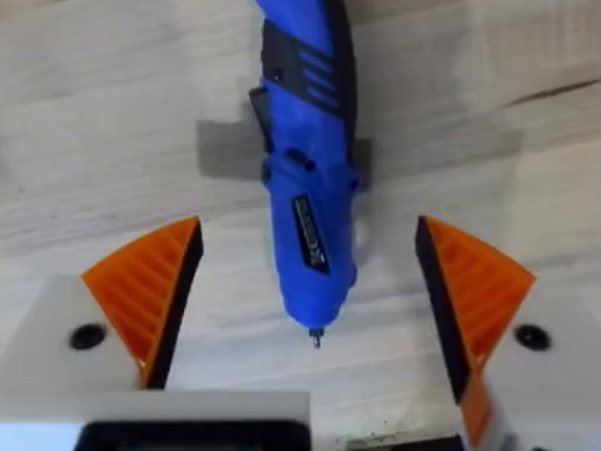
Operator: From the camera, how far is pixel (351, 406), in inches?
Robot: About 14.8 in.
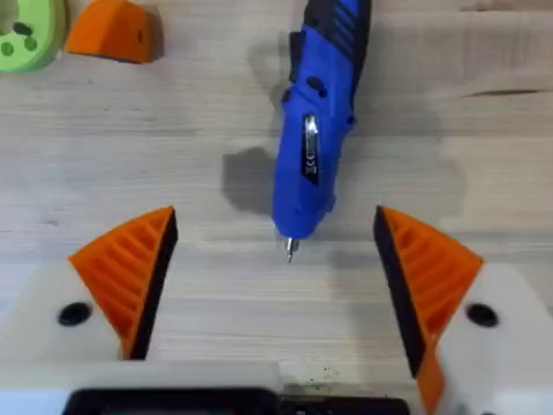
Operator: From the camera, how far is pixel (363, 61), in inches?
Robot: About 11.7 in.
